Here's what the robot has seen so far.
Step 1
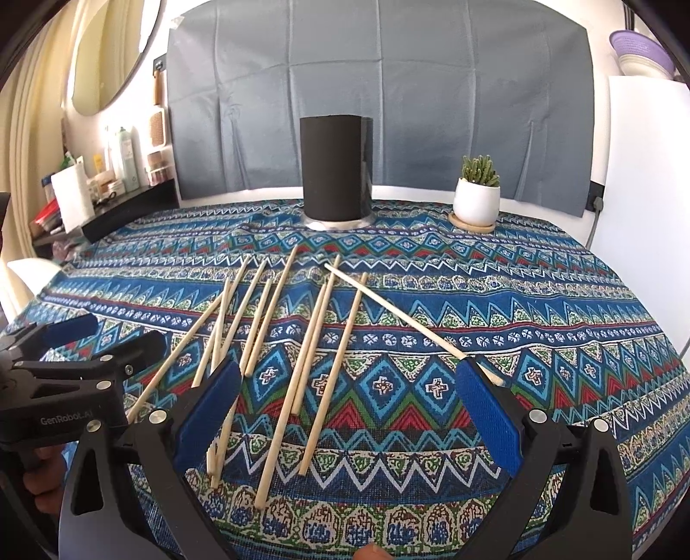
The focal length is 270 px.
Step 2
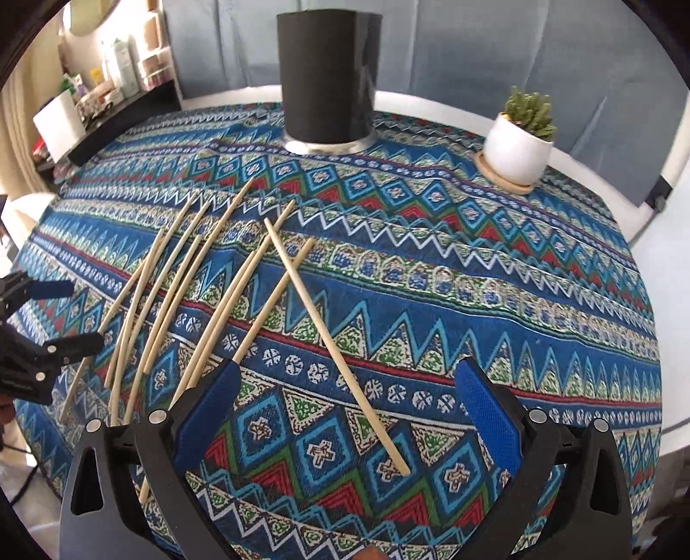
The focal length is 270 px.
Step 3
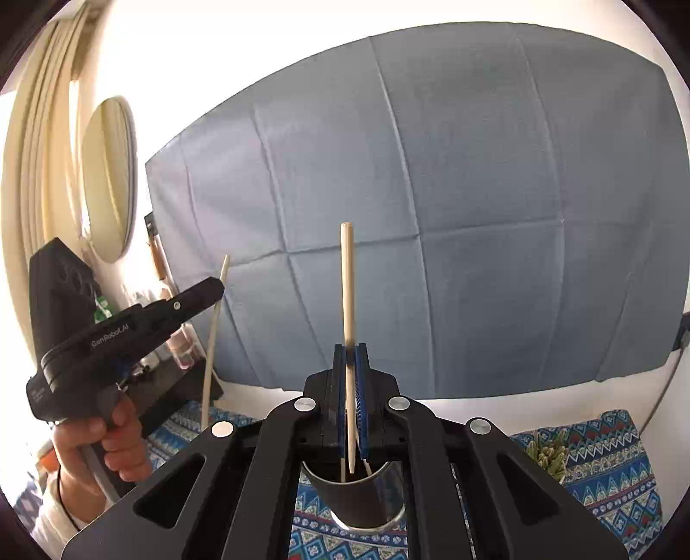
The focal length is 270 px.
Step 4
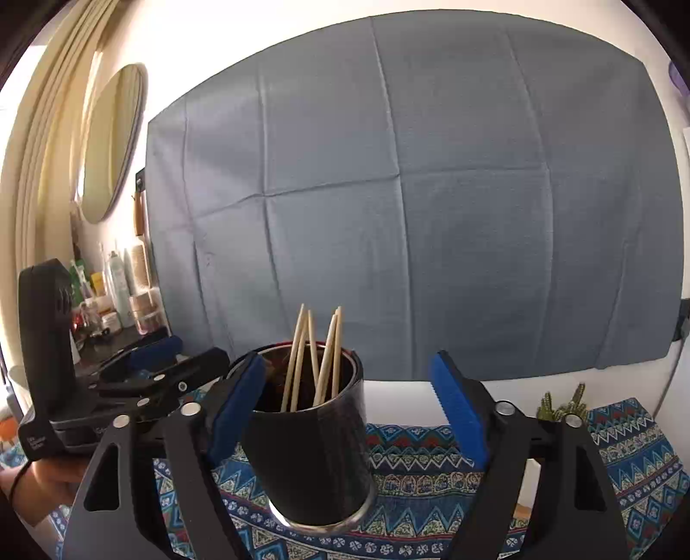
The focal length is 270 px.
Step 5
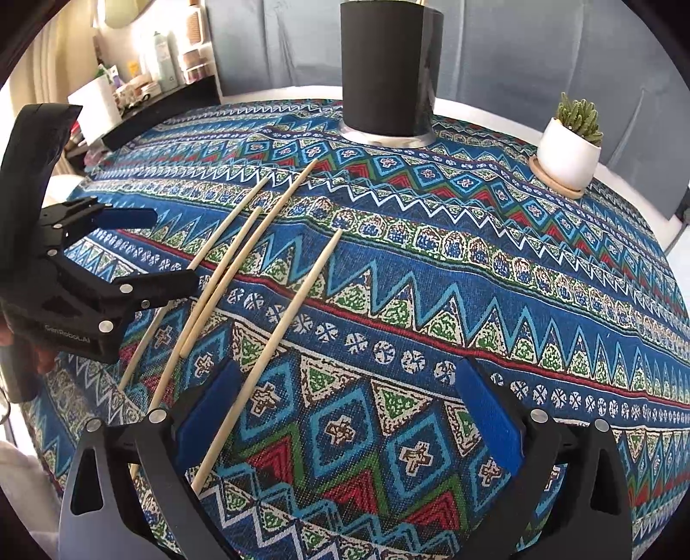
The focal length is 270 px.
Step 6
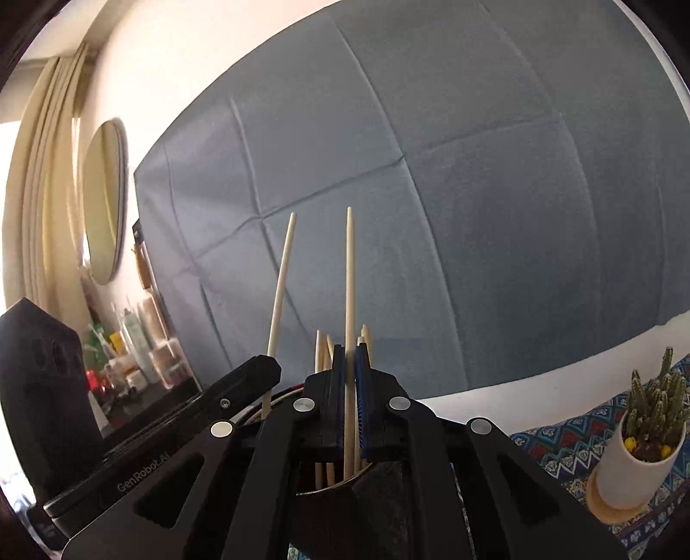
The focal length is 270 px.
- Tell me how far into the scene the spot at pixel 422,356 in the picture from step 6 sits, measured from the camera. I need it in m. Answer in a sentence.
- That's 0.321 meters.
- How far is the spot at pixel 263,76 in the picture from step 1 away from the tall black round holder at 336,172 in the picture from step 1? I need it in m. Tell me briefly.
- 0.400 meters
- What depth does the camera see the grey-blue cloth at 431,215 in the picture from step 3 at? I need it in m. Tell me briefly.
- Roughly 0.328 meters.
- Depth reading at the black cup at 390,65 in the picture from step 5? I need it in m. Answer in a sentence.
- Its depth is about 0.181 meters.
